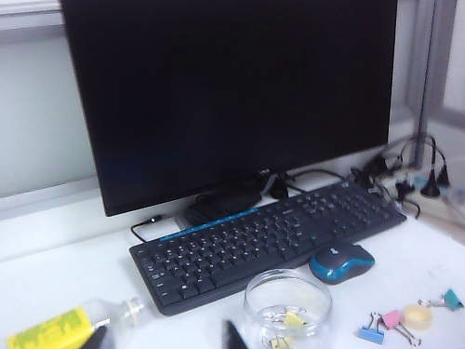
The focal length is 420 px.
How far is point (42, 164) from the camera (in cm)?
68.4
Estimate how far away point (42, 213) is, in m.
0.696
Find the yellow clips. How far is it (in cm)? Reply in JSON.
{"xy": [283, 348], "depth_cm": 48.2}
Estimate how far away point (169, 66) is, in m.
0.598
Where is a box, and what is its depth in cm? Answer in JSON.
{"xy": [254, 302], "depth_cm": 52.4}
